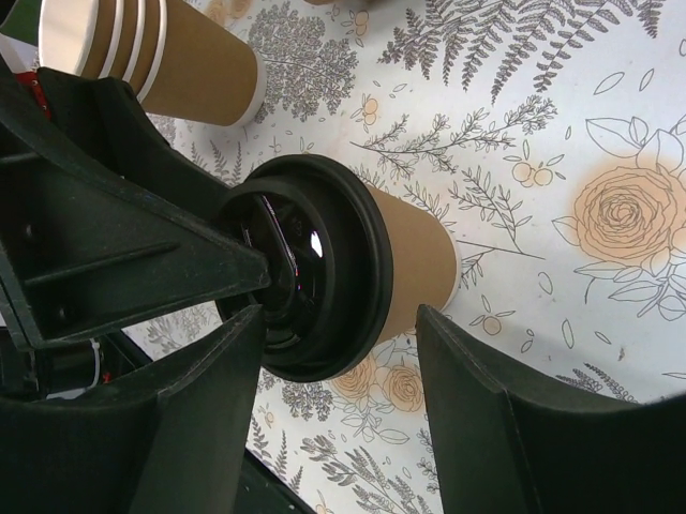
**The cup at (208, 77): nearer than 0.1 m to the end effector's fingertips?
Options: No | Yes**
No

